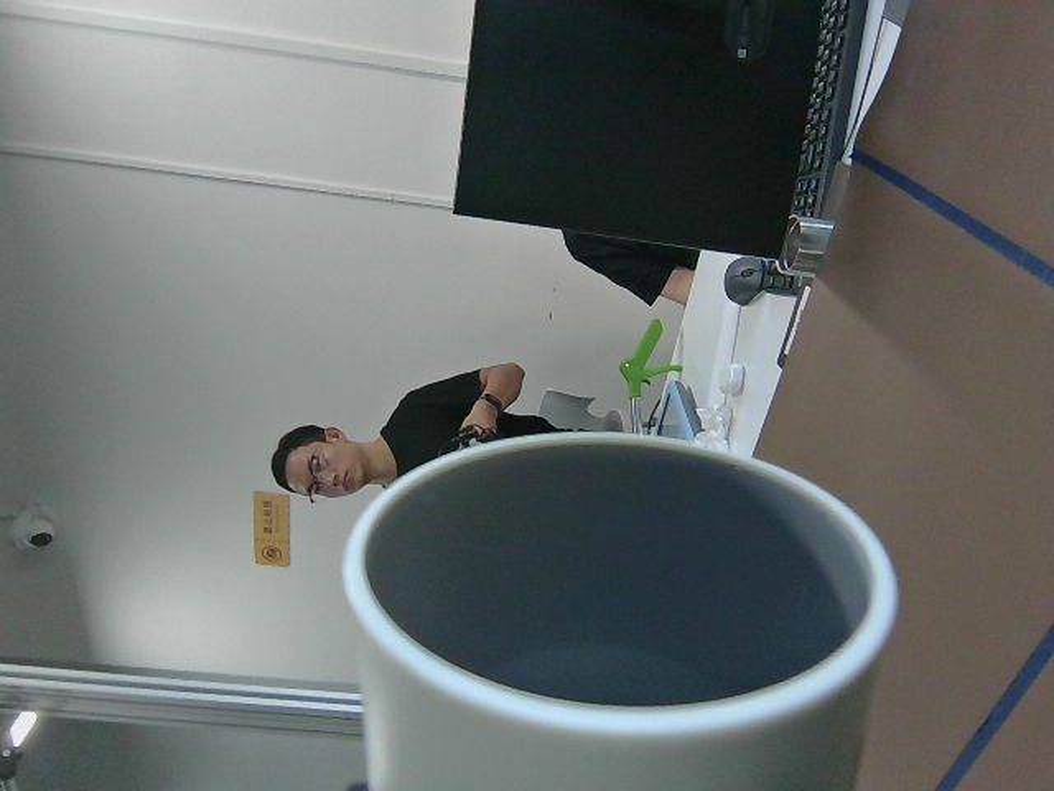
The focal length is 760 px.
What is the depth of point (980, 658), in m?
0.449
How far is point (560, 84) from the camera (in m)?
0.678
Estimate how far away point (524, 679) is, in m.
0.156
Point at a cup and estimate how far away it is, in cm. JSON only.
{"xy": [590, 610], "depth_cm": 15.6}
